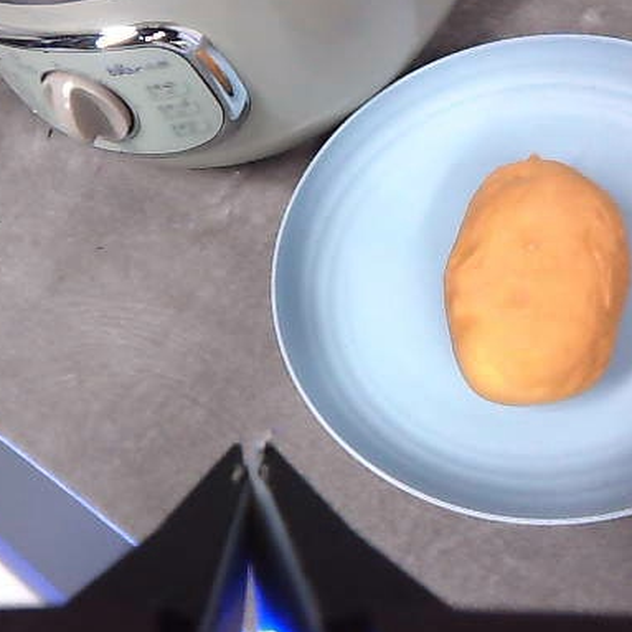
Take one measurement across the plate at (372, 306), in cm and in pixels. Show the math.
True span ≈ 19.9 cm
Edges: (518, 38), (518, 522)
Span in pixels = 522 − 38 = 484 px
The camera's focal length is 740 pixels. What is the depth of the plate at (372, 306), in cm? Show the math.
Distance from the camera = focal length × true span ÷ span in pixels = 740 × 19.9 ÷ 484 = 30.4 cm
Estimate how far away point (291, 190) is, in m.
0.361
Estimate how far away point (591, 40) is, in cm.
30.5
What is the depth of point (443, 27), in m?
0.362
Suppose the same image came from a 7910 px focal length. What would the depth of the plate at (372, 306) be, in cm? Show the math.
Distance from the camera = focal length × true span ÷ span in pixels = 7910 × 19.9 ÷ 484 = 325.2 cm
